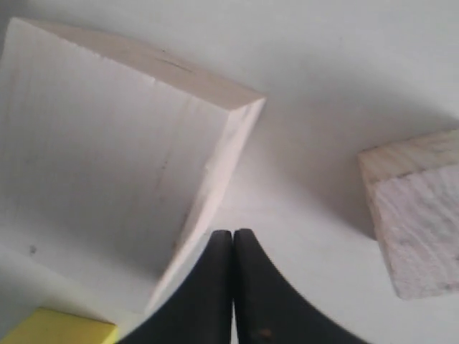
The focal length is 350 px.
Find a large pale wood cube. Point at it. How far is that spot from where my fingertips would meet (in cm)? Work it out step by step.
Where the fingertips would meet: at (232, 258), depth ≈ 12.0 cm
Large pale wood cube: at (412, 175), depth ≈ 12.3 cm
Ahead = object depth - fingertip depth = 12.3 - 12.0 = 0.3 cm
Right of the fingertips ≈ 6.2 cm
Down from the fingertips ≈ -2.8 cm
Total distance = √(ahead² + right² + down²) = √(0.3² + 6.2² + (-2.8)²) = 6.8 cm
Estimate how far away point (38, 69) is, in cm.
11.4
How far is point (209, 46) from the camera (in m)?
0.180
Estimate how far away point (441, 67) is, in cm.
15.8
